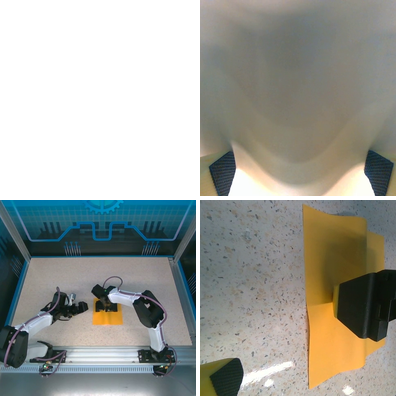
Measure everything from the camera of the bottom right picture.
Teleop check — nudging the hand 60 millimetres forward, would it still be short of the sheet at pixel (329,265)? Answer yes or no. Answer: Yes.
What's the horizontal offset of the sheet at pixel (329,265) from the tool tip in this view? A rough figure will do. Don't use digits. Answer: Right seven millimetres.
